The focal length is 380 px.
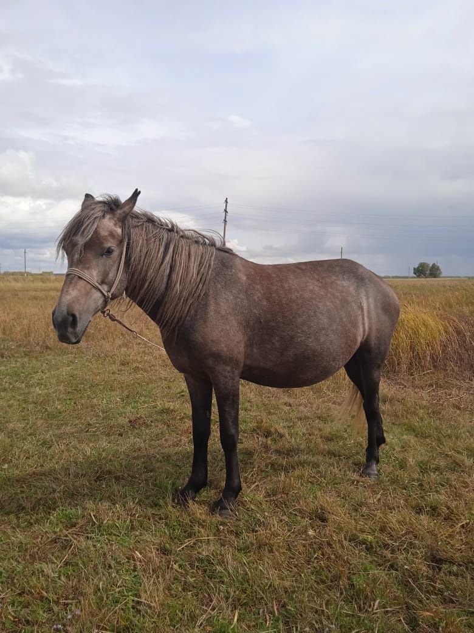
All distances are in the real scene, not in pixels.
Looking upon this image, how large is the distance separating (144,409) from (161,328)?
2.87 m

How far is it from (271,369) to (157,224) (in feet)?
5.18

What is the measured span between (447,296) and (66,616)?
11895 mm

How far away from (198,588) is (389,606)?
113 cm

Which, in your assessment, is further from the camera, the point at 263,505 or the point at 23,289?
the point at 23,289

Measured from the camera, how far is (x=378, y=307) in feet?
12.9

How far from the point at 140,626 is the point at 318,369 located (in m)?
2.26

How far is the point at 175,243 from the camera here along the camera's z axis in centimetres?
319

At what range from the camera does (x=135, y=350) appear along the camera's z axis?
29.2 feet

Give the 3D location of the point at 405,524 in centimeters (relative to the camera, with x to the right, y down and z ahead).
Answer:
(129, 159, 294)

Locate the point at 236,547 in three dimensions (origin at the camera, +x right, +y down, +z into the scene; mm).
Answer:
(-2, 1638, 2730)

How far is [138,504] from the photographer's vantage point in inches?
128

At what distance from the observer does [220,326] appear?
3076 millimetres

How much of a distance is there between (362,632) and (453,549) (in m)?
1.02

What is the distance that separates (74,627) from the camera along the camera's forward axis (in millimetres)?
2064

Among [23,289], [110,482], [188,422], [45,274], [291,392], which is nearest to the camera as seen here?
[110,482]

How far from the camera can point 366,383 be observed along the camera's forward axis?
4066mm

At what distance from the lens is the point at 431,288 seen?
22.0 metres

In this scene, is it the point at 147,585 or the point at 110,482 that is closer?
the point at 147,585

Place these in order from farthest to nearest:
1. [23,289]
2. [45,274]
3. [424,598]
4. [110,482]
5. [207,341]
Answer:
1. [45,274]
2. [23,289]
3. [110,482]
4. [207,341]
5. [424,598]

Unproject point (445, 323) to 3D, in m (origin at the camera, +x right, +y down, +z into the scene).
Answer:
(4.25, 0.14, 7.84)

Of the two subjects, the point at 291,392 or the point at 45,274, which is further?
the point at 45,274

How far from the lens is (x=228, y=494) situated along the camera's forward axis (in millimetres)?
3242
